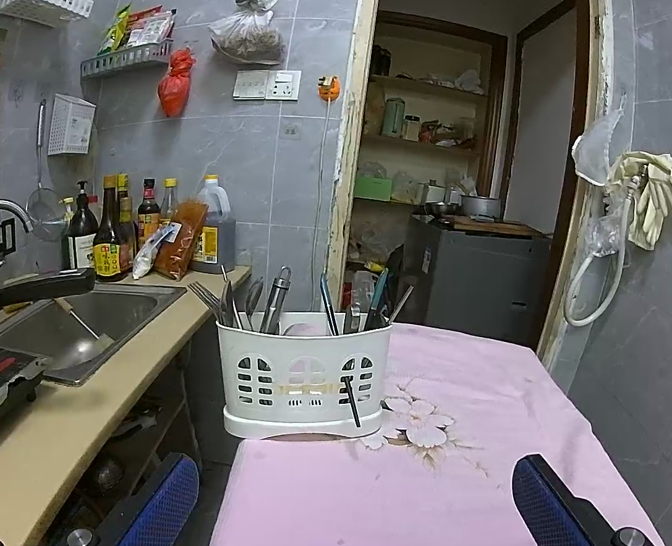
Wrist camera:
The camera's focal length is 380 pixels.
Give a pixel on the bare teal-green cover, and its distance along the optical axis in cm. no bare teal-green cover visible
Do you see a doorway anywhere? yes
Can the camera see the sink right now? yes
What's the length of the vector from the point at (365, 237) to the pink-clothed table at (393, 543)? 206.6 cm
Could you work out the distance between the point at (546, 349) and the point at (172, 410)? 117.1 cm
